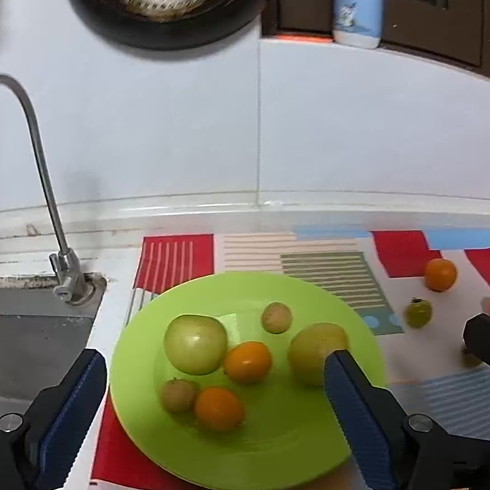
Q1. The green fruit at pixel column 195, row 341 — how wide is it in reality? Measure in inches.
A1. It's about 1.9 in across.

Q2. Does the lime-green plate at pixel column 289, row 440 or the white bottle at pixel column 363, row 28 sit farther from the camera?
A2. The white bottle, it's more distant.

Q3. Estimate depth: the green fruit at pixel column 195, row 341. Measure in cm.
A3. Around 25.0 cm.

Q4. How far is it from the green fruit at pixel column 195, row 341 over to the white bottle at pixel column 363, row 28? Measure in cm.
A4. I get 38.1 cm.

